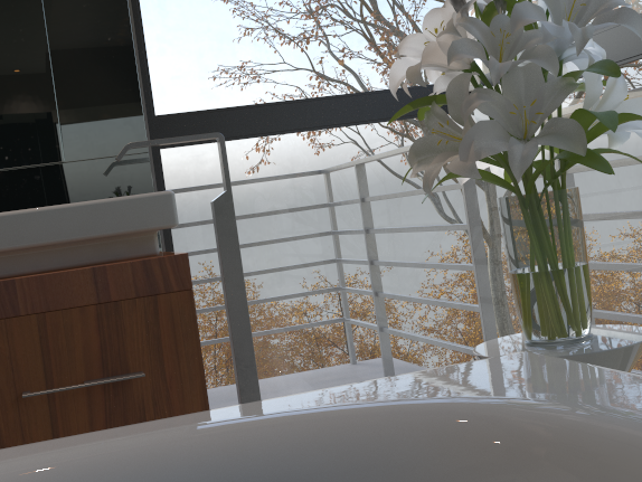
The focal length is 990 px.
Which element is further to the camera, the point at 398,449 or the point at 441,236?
the point at 441,236

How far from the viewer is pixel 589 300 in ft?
5.63

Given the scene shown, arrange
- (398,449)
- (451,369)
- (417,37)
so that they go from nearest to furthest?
(398,449)
(451,369)
(417,37)

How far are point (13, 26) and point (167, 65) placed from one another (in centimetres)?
266

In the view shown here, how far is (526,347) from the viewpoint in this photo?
5.69 feet

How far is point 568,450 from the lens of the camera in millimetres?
1075

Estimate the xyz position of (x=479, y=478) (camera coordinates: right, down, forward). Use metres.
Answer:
(0.18, 0.27, 1.15)

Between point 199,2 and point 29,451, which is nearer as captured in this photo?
point 29,451

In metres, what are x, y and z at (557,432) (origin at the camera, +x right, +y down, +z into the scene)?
(0.26, 0.21, 1.11)

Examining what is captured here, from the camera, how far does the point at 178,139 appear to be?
2427mm

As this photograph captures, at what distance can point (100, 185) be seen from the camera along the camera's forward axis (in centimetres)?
265

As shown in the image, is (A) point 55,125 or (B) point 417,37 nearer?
(B) point 417,37

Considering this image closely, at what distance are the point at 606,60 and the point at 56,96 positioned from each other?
5.15 feet

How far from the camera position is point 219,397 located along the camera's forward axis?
8.43 metres

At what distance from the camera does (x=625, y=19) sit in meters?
1.59

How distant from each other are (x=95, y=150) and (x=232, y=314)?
606mm

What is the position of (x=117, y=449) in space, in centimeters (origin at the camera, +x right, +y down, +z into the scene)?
(-26, 26, 127)

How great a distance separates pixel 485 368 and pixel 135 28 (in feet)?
5.40

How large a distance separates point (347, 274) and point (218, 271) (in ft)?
2.26

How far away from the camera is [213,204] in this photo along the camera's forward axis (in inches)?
96.6

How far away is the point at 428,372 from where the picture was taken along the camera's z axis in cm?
147

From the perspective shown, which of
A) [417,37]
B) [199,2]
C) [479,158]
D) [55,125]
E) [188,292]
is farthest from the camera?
[199,2]

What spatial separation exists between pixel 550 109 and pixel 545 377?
487 mm
